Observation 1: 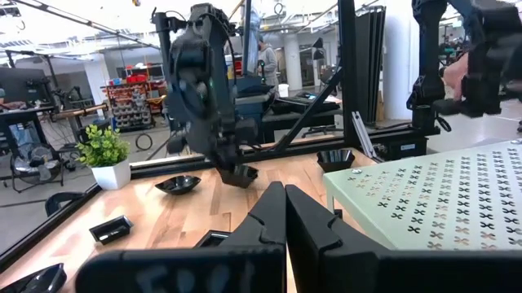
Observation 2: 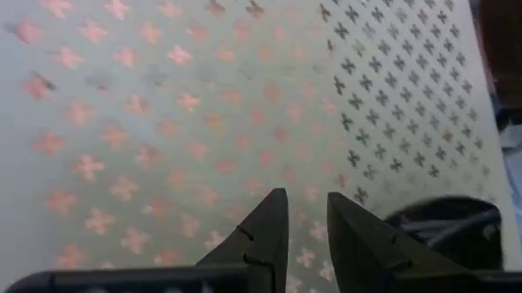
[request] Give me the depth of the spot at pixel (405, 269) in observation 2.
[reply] 0.2 feet.
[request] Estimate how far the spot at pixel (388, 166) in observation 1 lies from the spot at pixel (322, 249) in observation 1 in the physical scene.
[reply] 0.8 feet.
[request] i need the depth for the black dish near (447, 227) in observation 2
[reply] 0.4 feet.
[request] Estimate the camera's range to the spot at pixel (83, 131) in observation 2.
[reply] 0.3 feet.
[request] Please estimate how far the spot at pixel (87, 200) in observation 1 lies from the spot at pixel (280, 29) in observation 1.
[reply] 12.4 feet.
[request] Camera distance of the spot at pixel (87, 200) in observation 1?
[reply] 2.2 feet.
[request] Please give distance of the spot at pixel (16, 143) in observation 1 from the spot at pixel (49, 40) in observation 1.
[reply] 5.4 feet.
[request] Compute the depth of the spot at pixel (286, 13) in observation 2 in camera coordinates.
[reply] 0.4 feet.
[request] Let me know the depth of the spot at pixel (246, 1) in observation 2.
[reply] 0.4 feet.
